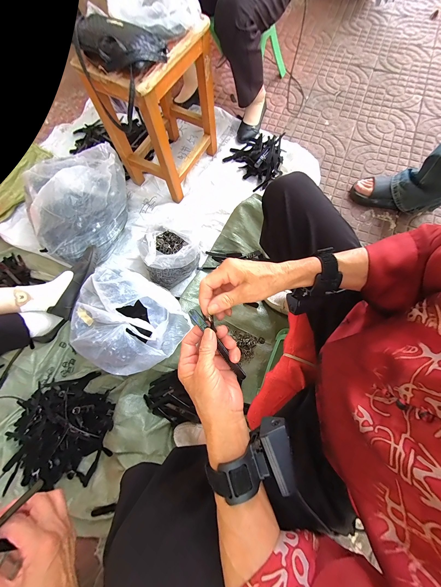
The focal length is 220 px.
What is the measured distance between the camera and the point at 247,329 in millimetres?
699

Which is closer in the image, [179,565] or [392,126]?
[179,565]

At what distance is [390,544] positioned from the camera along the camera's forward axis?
0.18 m

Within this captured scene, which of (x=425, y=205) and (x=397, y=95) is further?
(x=397, y=95)

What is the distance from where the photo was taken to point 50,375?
672 mm

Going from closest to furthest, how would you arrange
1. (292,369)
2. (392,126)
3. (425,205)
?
(292,369) → (425,205) → (392,126)

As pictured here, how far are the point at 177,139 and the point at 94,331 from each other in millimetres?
880

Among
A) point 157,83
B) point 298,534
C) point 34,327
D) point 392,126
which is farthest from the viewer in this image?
point 392,126

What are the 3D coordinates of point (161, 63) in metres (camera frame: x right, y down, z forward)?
(-0.139, -0.547, 0.510)

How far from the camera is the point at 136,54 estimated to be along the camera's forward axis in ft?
1.55

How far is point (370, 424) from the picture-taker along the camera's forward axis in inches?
9.21

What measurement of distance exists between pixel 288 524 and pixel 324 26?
6.308 ft

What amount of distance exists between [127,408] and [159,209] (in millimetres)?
684

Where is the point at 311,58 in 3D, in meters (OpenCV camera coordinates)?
(0.460, -1.186, 1.083)

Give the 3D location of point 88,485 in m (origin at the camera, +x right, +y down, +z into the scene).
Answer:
(-0.351, 0.514, 0.573)

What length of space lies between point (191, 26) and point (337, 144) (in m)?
0.68

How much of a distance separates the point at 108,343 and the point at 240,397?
420 mm

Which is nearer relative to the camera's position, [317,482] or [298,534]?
[298,534]

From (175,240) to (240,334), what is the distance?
14.98 inches

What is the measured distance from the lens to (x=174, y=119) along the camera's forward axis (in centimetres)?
87.0

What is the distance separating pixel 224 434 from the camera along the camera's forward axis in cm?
22.6

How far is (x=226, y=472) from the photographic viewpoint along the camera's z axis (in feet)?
0.70

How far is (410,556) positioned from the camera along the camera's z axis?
172mm
